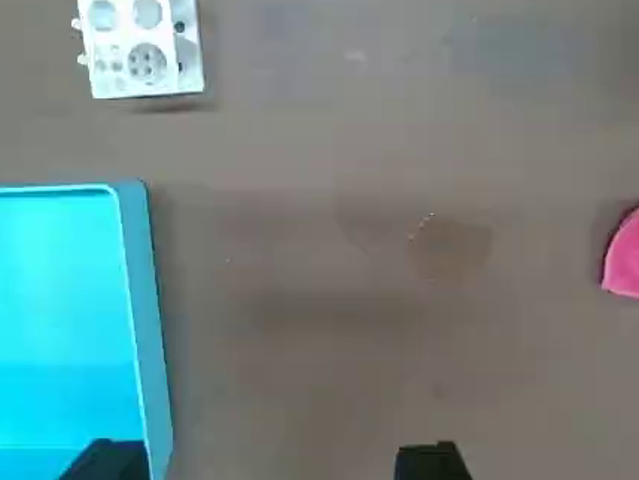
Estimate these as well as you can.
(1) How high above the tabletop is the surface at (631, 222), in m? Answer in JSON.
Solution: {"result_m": 0.021}
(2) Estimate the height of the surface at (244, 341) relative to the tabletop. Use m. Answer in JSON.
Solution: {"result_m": 0.000}
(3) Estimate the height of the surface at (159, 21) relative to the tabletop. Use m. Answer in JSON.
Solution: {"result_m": 0.093}
